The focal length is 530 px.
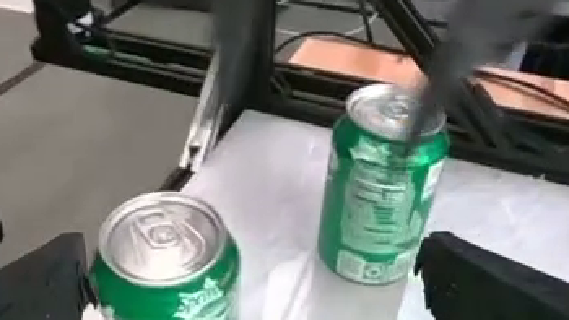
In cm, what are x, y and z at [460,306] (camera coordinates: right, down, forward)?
(3.0, 2.5, 9.6)

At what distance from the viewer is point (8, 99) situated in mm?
2182

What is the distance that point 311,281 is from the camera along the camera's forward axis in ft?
1.204

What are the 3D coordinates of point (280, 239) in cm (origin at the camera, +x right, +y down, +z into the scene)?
(-0.4, 5.9, 39.6)

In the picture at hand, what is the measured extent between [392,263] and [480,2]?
20.2 centimetres

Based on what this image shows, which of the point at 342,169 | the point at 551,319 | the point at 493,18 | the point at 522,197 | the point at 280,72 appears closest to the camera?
the point at 551,319

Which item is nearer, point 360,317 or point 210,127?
point 360,317

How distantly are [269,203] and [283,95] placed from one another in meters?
0.138

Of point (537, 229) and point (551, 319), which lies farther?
point (537, 229)

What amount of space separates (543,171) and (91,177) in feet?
5.253

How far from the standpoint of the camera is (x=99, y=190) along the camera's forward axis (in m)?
1.741

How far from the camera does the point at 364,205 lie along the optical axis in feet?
1.044

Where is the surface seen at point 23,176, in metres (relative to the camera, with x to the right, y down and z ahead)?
(-0.934, 0.058, 1.780)

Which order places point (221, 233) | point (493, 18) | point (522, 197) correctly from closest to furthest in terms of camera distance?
point (493, 18) → point (221, 233) → point (522, 197)

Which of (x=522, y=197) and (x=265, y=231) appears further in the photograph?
(x=522, y=197)

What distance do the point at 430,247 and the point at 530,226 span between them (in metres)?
0.352

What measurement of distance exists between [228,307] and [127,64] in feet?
1.367

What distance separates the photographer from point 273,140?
0.495 metres

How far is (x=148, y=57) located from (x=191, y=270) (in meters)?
0.450

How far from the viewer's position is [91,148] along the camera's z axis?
193.1 cm

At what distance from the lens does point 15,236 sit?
1552mm

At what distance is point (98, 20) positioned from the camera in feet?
2.026

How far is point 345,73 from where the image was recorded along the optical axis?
0.570 meters
